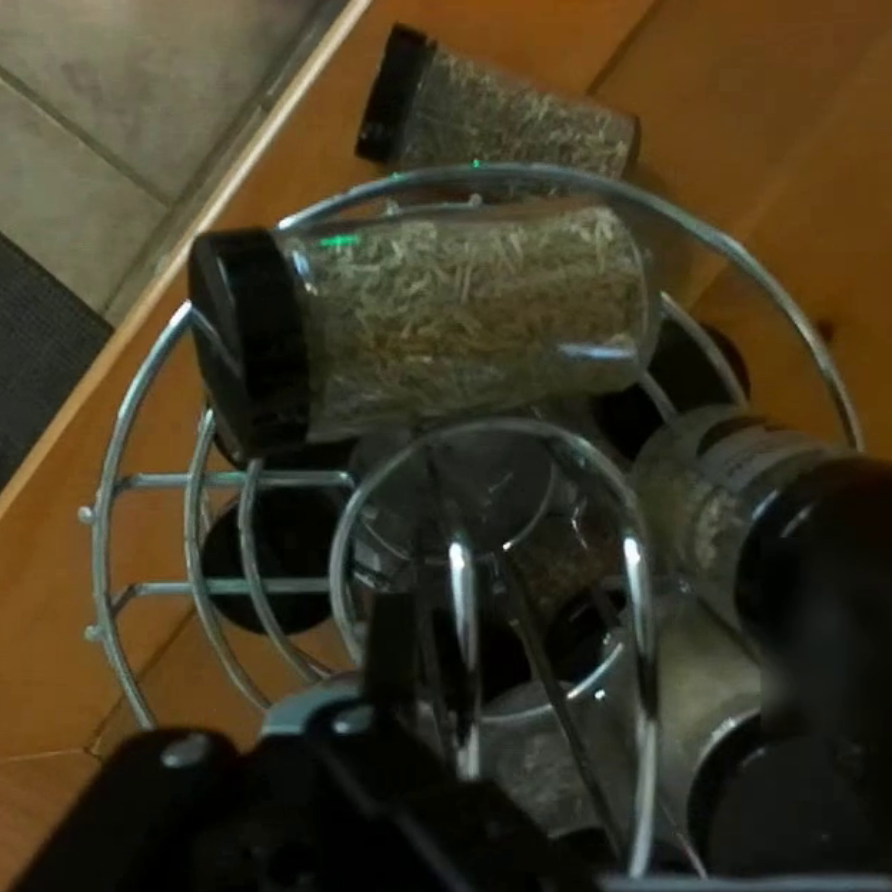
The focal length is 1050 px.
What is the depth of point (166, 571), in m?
0.413
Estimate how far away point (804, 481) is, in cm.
19.2
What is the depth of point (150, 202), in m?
1.209
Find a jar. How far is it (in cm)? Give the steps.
Pixel: (425, 316)
Endpoints: (407, 215), (444, 417)
Size in the image = sqrt((444 - 407)^2 + (417 - 215)^2) = 205 px
Physical size ≈ 4.1 cm
Depth = focal length * physical size / size in the image = 1050 * 4.1 / 205 = 21.0 cm
